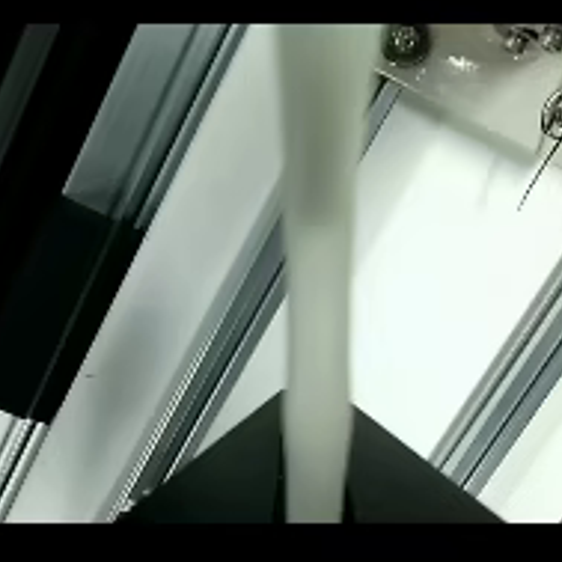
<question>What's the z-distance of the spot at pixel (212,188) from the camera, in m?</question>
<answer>I'd say 0.307 m.</answer>
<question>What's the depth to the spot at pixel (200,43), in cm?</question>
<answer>The camera is 29.8 cm from the spot at pixel (200,43).</answer>
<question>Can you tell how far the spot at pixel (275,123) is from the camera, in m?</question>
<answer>The camera is 0.299 m from the spot at pixel (275,123).</answer>
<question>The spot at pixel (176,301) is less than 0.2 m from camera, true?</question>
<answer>no</answer>
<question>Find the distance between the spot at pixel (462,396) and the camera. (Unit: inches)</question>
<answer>Estimated at 13.5 in.</answer>
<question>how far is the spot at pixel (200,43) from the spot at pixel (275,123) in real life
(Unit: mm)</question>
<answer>The distance is about 46 mm.</answer>
